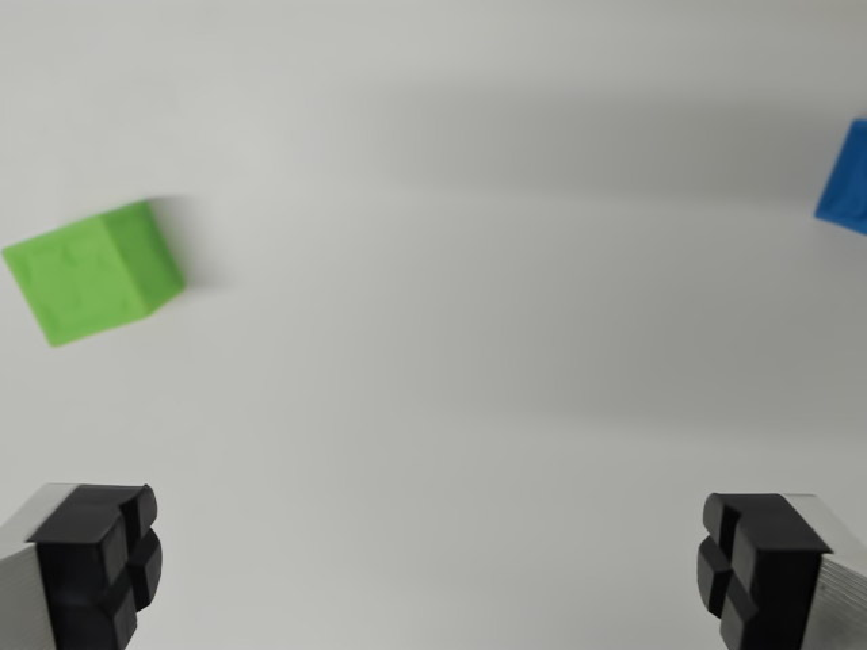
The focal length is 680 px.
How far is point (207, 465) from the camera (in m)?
0.43
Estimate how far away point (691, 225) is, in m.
0.38
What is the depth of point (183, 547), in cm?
44.6
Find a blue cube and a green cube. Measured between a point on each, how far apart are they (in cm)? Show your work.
Blue cube: pixel (844, 199), depth ~ 35.2 cm
Green cube: pixel (91, 276), depth ~ 34.1 cm
Offset across the image ~ 38.0 cm
Depth offset = 35.2 - 34.1 = 1.1 cm
Distance = sqrt(offset across the image**2 + depth offset**2) = sqrt(38.0**2 + 1.1**2) = 38.0 cm
